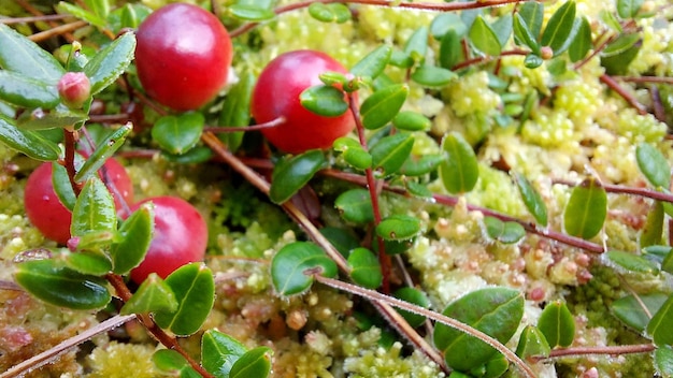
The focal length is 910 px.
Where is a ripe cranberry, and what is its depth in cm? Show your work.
Pixel: (53, 206)
Edges: (26, 212), (130, 179)
Span in pixels = sqrt((130 - 26)**2 + (212 - 179)**2) = 109 px
Actual span ~ 1.3 cm
Distance = focal length * actual span / span in pixels = 910 * 1.3 / 109 = 10.9 cm
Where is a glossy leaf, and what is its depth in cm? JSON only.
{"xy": [62, 285], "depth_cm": 8.3}
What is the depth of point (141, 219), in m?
0.08
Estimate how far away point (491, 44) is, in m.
0.12
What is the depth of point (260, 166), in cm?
12.2
